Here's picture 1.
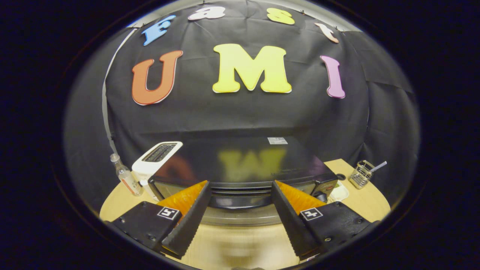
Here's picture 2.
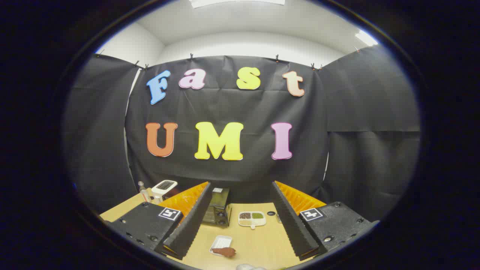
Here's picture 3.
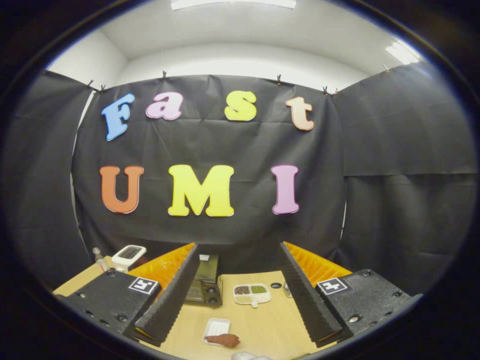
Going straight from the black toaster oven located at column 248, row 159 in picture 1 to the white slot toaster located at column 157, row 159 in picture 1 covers 25.8 cm.
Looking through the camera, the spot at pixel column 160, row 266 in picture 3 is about 9.1 cm away.
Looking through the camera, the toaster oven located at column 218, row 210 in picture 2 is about 44.3 cm away.
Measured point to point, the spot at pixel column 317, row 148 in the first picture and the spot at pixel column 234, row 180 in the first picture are 59.1 cm apart.
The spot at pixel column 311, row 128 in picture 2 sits 82.7 cm from the camera.
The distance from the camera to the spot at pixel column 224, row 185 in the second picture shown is 80.2 cm.
